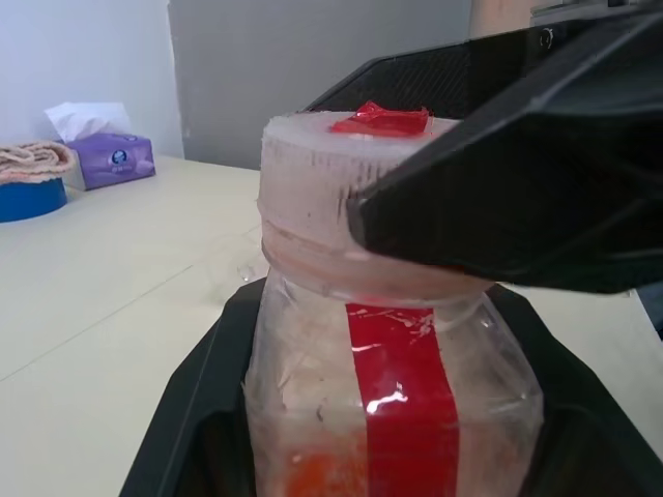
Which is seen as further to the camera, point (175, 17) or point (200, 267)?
point (175, 17)

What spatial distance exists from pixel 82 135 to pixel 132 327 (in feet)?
1.458

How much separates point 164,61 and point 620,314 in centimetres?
84.6

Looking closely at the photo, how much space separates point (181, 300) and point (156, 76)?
631 mm

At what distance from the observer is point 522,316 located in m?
0.071

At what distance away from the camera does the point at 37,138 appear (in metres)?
0.596

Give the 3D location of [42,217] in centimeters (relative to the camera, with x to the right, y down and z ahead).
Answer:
(-35.6, -4.1, 49.6)

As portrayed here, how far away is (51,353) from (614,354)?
0.380 metres

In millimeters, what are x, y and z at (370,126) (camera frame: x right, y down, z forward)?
(6, -20, 66)

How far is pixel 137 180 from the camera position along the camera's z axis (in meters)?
0.650

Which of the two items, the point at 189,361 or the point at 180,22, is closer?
the point at 189,361

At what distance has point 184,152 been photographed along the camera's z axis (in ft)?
2.888

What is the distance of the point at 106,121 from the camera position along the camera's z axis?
0.631m

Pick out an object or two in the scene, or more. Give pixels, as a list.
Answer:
- small clear bottle (363,395)

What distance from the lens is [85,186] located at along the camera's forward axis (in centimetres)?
58.8

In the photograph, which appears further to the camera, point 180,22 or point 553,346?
point 180,22

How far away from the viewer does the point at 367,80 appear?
0.091 meters

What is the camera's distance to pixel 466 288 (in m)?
0.062
